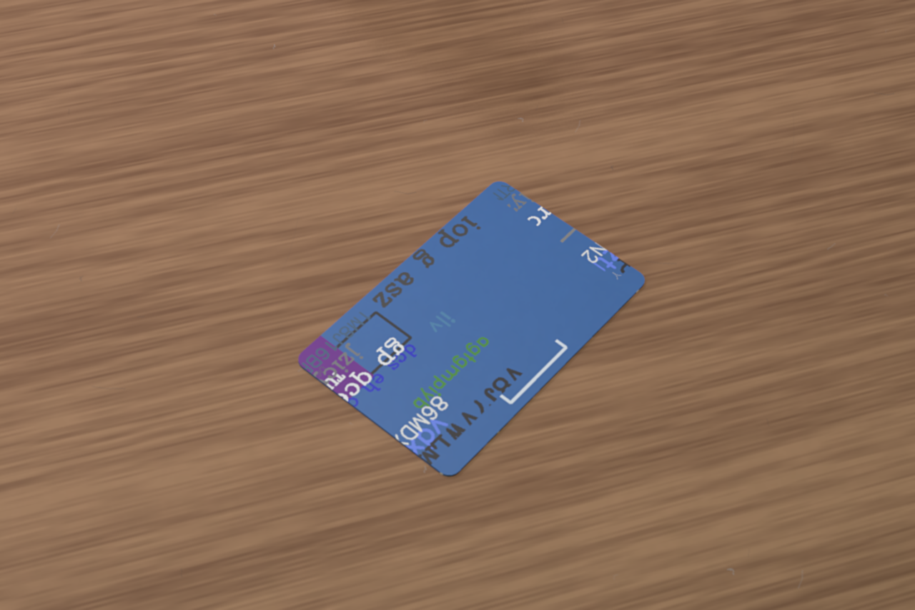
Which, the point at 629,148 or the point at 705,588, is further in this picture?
the point at 629,148

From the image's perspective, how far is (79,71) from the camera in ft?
1.529

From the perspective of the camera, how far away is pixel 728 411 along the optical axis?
409 millimetres

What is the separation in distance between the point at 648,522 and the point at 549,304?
0.069m

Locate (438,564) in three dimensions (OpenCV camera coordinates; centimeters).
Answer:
(-0.5, 6.3, 37.7)

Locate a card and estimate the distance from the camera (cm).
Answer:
(471, 326), 41.9 cm

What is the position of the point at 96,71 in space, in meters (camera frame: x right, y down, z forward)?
(-0.108, -0.070, 0.466)

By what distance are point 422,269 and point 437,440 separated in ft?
0.180

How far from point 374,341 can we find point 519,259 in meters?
0.049

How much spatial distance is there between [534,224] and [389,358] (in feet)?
0.204

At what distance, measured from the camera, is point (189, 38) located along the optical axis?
18.78 inches

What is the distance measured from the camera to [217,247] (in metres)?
0.430

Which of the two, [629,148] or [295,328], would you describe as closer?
[295,328]

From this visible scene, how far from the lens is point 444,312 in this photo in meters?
0.421

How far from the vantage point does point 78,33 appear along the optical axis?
475 mm

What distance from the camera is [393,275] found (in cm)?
42.7

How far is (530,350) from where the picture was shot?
415 mm

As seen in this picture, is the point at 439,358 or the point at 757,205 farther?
the point at 757,205
